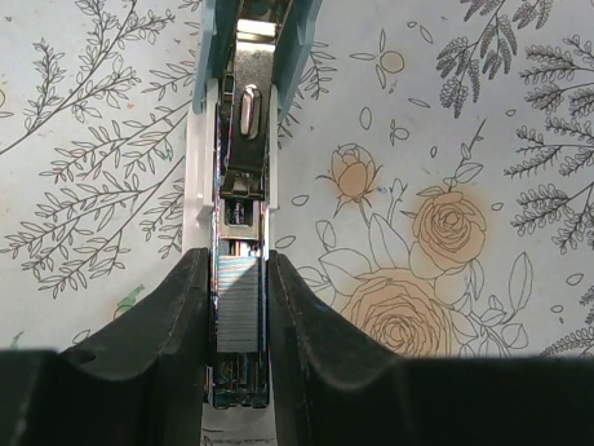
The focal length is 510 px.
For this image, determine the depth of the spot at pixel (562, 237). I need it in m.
about 0.192m
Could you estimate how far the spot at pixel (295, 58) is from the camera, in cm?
about 13.1cm
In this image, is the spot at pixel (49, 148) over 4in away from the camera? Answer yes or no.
yes
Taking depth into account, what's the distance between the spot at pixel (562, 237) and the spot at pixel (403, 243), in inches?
about 2.4in
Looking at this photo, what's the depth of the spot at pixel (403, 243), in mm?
about 179mm
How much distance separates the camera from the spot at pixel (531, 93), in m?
about 0.201m
